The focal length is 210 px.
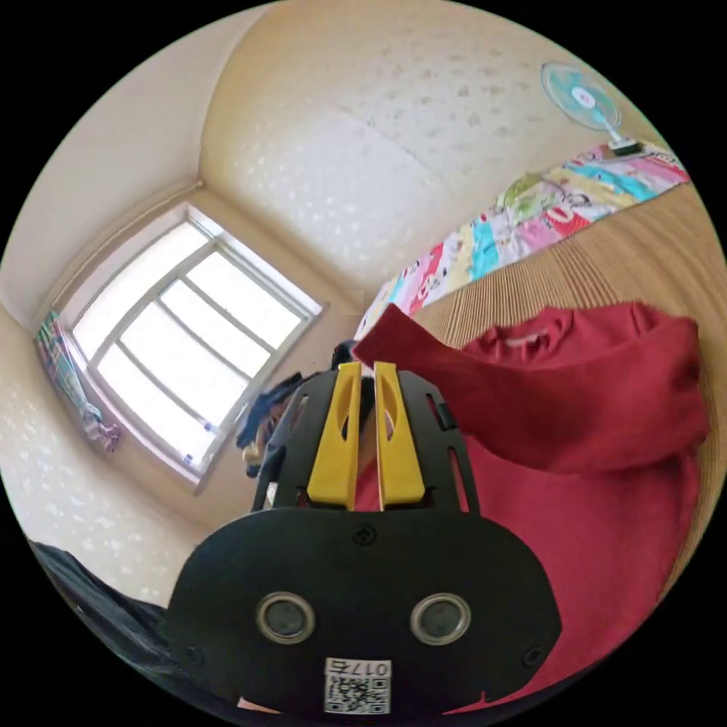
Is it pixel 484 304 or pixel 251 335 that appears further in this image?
pixel 251 335

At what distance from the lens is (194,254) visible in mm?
1569

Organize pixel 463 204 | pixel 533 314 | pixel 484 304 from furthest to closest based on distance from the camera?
1. pixel 463 204
2. pixel 484 304
3. pixel 533 314

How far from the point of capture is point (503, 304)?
0.464m

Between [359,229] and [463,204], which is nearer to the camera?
[463,204]

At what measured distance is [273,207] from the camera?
1.561 metres

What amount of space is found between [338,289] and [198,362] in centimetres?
152.5

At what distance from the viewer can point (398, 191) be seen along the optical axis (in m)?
1.132

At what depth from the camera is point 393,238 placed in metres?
1.452

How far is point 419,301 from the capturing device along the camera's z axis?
3.100 feet

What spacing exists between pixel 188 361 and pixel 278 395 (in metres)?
1.567

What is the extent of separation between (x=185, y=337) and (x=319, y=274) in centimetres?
144.6

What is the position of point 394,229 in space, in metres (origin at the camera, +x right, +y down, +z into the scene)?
(0.227, -1.061, 1.387)

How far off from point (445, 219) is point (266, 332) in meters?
1.786

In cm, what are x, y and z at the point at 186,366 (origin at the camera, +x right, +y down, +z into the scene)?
(-151.2, -3.3, 144.0)

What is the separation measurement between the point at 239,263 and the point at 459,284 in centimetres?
214.3

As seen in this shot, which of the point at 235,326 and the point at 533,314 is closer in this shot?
the point at 533,314

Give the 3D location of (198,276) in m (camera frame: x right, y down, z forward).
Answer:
(-1.657, -0.941, 1.611)

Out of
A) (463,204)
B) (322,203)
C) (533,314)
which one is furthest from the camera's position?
(322,203)

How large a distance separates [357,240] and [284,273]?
2.608 ft

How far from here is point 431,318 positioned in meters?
0.742

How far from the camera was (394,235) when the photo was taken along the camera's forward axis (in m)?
1.434

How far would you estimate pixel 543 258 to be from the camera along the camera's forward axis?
0.416 meters
